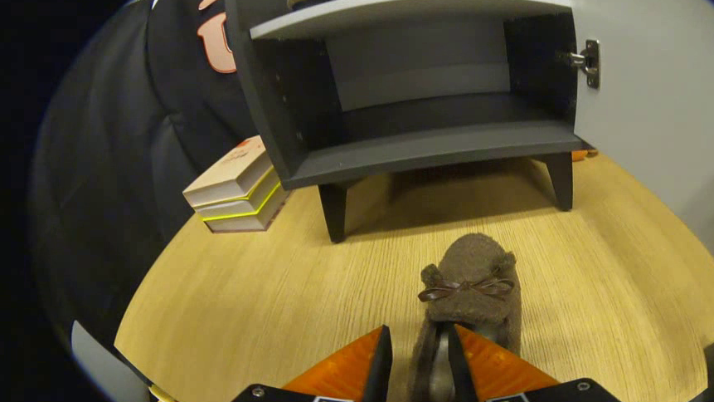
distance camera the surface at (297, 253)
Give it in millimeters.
About 340 millimeters
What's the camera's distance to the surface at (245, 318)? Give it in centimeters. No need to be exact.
About 27 centimeters
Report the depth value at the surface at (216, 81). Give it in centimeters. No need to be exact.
About 68 centimeters
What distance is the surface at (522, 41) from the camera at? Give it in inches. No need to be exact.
About 12 inches
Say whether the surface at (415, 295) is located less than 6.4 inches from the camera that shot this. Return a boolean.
False
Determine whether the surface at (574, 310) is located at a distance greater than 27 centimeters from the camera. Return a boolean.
False
